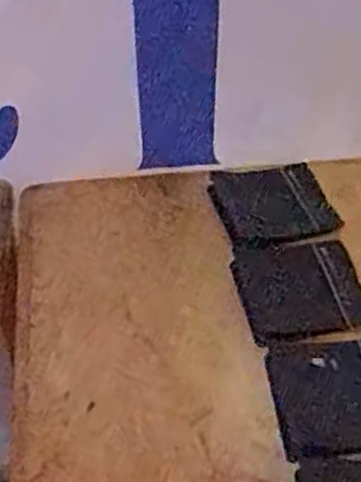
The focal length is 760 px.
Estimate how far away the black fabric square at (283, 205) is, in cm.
99.3
